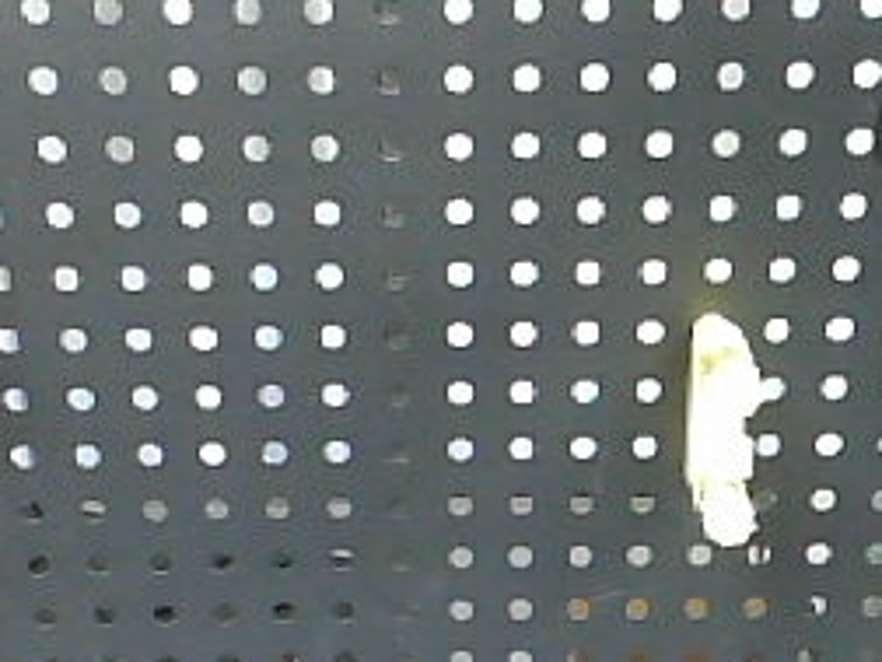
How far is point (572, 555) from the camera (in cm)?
45.5
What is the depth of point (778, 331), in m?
0.427
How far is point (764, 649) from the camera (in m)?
0.464
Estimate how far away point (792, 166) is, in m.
0.408
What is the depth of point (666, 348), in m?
0.429
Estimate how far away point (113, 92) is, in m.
0.397
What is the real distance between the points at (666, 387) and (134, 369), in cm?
13.3
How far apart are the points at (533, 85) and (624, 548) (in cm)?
12.4
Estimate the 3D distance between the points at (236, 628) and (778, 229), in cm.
17.5
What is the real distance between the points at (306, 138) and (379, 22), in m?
0.032
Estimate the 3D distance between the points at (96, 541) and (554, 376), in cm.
12.6
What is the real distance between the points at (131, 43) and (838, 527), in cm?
21.3
